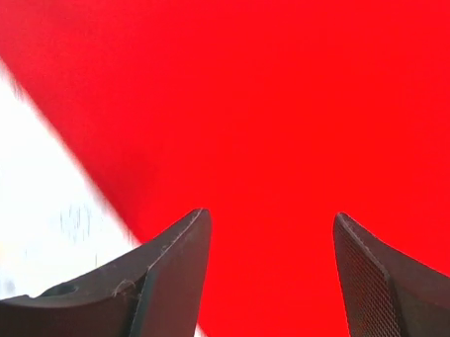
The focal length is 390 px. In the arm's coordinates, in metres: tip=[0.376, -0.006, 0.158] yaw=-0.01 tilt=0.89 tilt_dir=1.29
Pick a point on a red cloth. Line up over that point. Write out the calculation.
Red cloth: at (278, 81)
Spot straight below the gripper: (214, 194)
Offset right in the picture: about 0.046 m
Offset up in the picture: about 0.080 m
Picture right, in the arm's axes = (cos(yaw), sin(yaw)) = (cos(-0.01), sin(-0.01)) = (1.000, -0.010)
Picture up, in the arm's axes = (-sin(yaw), cos(yaw)) = (0.010, 1.000)
Move = offset right * picture right + offset up * picture up = 0.046 * (1.000, -0.010) + 0.080 * (0.010, 1.000) = (0.047, 0.080) m
New position = tip + move = (0.376, -0.006) + (0.047, 0.080) = (0.423, 0.074) m
Distance to move = sqrt(0.047^2 + 0.080^2) = 0.093 m
Already lined up (within 0.02 m)? 0.093 >= 0.02, so no
